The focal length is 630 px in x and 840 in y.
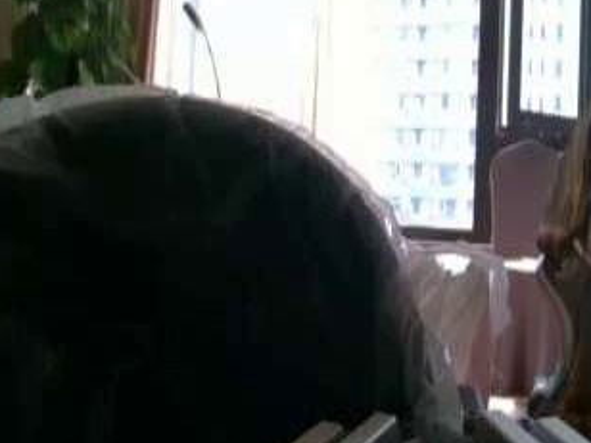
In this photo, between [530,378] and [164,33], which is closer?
[530,378]

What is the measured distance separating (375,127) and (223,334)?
3.406 m

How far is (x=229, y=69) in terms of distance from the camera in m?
3.730

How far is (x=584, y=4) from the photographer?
3103 mm

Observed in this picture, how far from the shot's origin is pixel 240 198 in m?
0.218

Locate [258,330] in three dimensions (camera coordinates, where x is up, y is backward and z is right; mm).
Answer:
(-27, -214, -12)

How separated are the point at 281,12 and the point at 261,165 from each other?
3506mm

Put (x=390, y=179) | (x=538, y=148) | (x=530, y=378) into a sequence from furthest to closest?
(x=390, y=179), (x=538, y=148), (x=530, y=378)

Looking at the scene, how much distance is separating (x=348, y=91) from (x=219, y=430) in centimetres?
342.8

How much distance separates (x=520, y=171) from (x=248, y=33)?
167.0cm

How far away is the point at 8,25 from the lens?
3526 millimetres

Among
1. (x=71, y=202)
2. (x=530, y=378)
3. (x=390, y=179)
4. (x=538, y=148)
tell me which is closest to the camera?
(x=71, y=202)

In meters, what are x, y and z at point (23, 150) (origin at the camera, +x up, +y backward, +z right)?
(0.017, -0.208, -0.083)

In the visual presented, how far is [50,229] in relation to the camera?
20.8 centimetres

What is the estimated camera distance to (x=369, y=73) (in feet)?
11.786

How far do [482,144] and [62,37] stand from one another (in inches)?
85.10

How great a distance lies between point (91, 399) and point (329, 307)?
0.256ft

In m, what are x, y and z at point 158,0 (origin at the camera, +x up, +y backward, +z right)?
(0.992, -3.871, -0.806)

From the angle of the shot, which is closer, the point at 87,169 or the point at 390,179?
the point at 87,169

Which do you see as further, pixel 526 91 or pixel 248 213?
pixel 526 91

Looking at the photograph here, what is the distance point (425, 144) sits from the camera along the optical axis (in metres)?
3.467

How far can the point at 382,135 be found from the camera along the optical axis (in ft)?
11.628

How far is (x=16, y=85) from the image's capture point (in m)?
3.069
